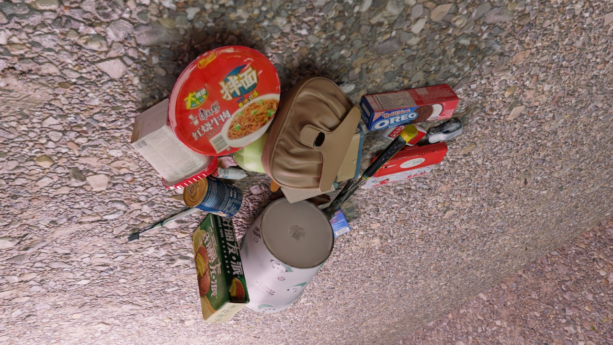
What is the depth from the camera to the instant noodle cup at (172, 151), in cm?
77.0
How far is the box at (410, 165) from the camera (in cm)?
115.5
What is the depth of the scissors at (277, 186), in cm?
107.9
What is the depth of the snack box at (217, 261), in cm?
105.3
